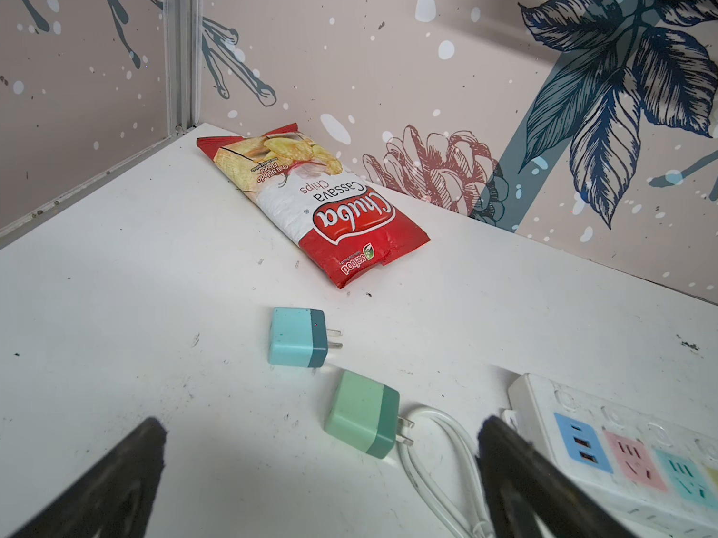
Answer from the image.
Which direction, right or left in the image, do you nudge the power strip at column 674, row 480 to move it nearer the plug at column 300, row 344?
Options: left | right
left
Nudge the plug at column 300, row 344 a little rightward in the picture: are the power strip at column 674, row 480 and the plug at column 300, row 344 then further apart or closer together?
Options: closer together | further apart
closer together
